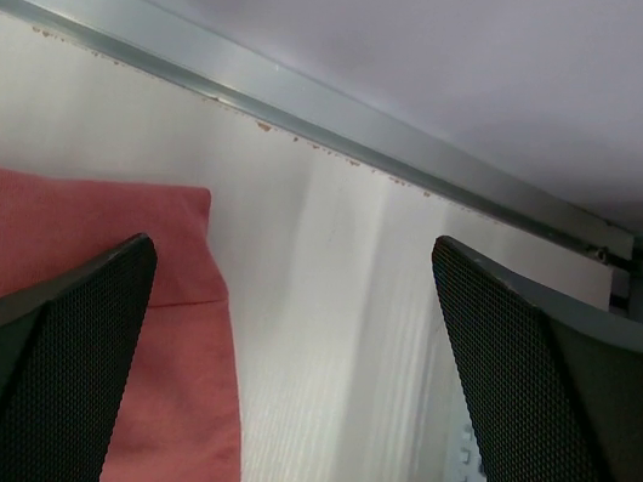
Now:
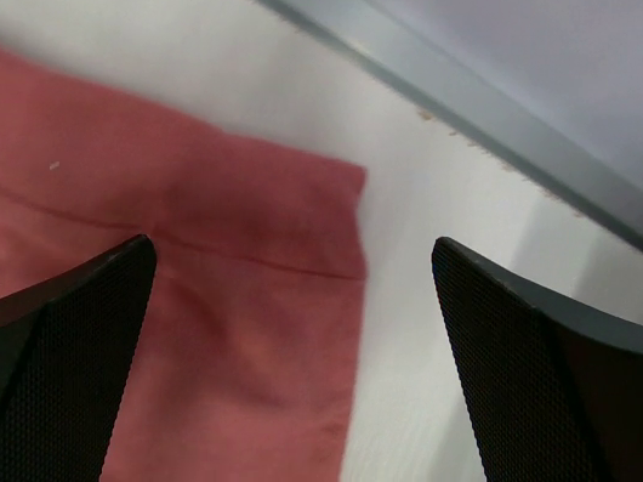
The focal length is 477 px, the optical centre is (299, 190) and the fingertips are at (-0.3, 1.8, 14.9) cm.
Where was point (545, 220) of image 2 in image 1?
[398, 206]
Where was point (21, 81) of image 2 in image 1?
out of view
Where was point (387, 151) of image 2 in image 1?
[229, 168]
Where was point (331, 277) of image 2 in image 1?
[192, 304]
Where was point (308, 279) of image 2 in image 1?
[169, 312]
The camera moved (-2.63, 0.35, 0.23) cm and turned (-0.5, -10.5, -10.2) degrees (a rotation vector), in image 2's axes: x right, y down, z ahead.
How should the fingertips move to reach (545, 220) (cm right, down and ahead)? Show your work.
In image 1: (398, 206)
Lens distortion: small
Corrected for the turn = (398, 206) rotated by (0.5, 10.5, 10.2) degrees = (489, 229)
Parallax in x = 489 - 545 = -56 px
Pixels from centre = 489 - 299 = 190 px
Depth = (focal length * move right - pixels from centre * move ahead) / parallax = (477 * (-2.63) - 190 * 0.23) / (-56) = (-1254.51 - 43.7) / (-56) = -1298.21 / (-56) = 23.2 cm
Right of the camera = (x - centre x) * depth / focal length = (545 - 299) * 23.2 / 477 = 12.0 cm
Down from the camera = (y - centre y) * depth / focal length = (220 - 190) * 23.2 / 477 = 1.5 cm
From the fingertips = (right, down, depth) - fingertips = (12.0, 1.5, 23.2) - (-0.3, 1.8, 14.9) = (12.3, -0.3, 8.3) cm
Between the fingers? no
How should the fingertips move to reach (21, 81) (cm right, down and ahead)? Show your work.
In image 1: out of view, so can't triangulate
Depth ~ 14.7 cm
Right of the camera = (x - centre x) * depth / focal length = (21 - 299) * 14.7 / 477 = -8.6 cm
Down from the camera = (y - centre y) * depth / focal length = (81 - 190) * 14.7 / 477 = -3.4 cm
From the fingertips = (right, down, depth) - fingertips = (-8.6, -3.4, 14.7) - (-0.3, 1.8, 14.9) = (-8.3, -5.2, -0.2) cm
Between the fingers? no
